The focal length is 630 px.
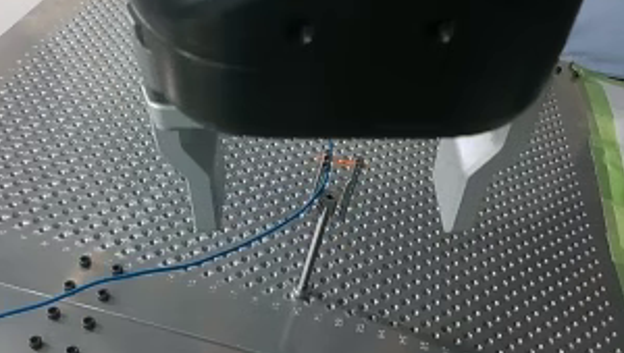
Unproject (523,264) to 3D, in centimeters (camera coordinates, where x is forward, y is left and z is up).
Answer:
(68.5, -22.5, -9.5)

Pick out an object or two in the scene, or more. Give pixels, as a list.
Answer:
- orange-marked clip (342,163)

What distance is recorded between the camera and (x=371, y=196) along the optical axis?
71.9 centimetres

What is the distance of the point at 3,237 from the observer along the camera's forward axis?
56.7 cm

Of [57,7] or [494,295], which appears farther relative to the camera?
[57,7]

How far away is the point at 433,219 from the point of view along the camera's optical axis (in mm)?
712

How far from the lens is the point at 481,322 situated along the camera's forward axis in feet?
2.006

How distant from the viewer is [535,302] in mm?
648

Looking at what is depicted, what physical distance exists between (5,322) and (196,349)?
0.156 metres

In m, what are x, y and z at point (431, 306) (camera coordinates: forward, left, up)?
(0.613, -0.115, -0.126)

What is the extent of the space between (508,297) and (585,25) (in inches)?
28.34

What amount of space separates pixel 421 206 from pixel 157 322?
33.2cm

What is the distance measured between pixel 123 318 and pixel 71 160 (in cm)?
21.3

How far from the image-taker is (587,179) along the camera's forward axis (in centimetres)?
83.5

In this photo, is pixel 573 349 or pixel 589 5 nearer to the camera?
pixel 573 349

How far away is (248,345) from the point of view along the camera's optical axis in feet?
1.758

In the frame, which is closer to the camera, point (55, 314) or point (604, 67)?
point (55, 314)

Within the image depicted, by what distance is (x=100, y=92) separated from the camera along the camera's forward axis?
76.3cm
